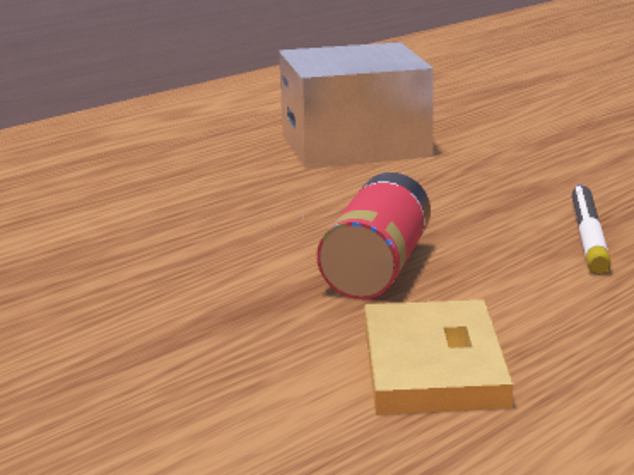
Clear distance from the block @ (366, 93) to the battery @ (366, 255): 10.2 cm
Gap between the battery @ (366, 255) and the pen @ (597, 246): 6.7 cm
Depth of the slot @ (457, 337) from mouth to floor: 0.8 cm
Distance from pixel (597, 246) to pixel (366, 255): 10.1 cm
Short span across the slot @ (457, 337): 0.8 cm
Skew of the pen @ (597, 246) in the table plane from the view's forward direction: 7 deg
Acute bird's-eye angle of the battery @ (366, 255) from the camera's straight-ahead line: 18 deg
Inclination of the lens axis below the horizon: 22 deg
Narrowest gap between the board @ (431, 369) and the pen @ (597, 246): 6.3 cm
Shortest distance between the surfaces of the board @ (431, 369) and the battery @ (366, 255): 2.0 cm
